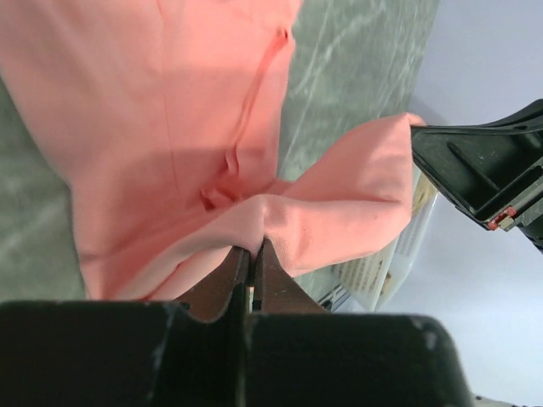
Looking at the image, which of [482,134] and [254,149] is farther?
[254,149]

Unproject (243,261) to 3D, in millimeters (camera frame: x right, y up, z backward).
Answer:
(-9, -20, -113)

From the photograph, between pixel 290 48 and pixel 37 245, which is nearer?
pixel 37 245

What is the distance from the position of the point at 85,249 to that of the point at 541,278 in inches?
30.19

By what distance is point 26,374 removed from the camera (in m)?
0.03

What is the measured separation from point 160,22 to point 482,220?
252mm

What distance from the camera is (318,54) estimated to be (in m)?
0.37

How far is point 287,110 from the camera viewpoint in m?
0.36

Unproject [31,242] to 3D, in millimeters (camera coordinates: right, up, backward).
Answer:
(-146, -24, -200)

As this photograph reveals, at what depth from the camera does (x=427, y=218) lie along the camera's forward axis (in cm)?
72.5

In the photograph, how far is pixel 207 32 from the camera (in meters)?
0.24

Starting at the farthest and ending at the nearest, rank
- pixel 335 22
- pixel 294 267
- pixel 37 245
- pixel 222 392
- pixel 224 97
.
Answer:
pixel 335 22 > pixel 224 97 > pixel 37 245 > pixel 294 267 > pixel 222 392

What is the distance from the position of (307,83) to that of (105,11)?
0.23 metres

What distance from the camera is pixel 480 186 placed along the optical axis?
0.24 meters

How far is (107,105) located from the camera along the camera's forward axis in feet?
0.64

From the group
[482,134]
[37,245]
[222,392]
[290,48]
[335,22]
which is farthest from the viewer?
[335,22]

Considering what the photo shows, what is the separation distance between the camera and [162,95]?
0.736 feet

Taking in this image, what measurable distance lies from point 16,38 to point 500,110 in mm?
722

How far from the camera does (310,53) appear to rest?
35.4 cm

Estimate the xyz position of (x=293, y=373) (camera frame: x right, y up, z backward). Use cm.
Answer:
(0.2, -1.5, -3.0)

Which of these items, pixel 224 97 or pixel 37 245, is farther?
pixel 224 97

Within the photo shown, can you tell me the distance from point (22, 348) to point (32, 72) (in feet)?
0.60
